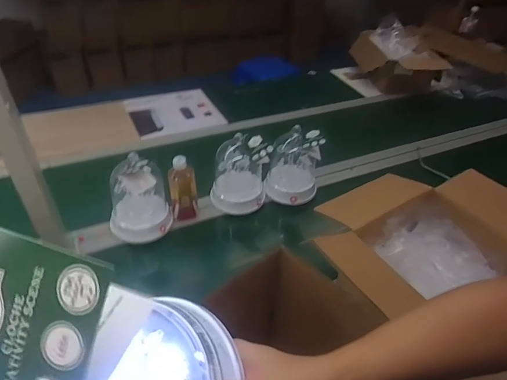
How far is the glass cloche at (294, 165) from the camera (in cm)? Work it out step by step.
Edges: (299, 125), (280, 203)
Physical size ≈ 22.2 cm
Apparent size = √((299 - 280)² + (203 - 125)²) = 80 px
Focal length ≈ 380 px
Depth = focal length · physical size / apparent size = 380 · 22.2 / 80 = 105.5 cm
